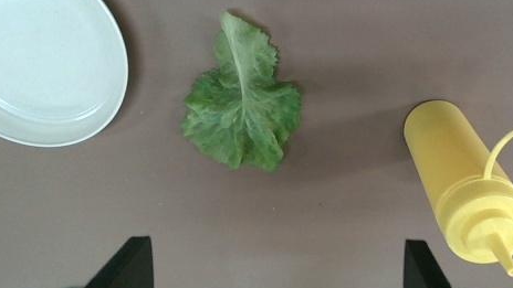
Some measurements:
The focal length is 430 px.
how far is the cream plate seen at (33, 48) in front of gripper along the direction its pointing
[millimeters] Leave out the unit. 270
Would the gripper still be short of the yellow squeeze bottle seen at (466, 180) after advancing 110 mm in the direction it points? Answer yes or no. Yes
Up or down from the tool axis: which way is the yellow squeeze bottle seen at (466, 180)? down
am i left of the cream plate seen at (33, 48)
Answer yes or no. No
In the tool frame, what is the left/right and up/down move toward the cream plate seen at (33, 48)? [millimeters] left by 262, up by 76
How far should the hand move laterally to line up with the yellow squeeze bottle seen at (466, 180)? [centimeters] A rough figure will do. right by 13
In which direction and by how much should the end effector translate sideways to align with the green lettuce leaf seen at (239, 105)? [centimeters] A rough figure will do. left by 6
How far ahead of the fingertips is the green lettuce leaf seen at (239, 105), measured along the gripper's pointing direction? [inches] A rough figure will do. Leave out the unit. 11
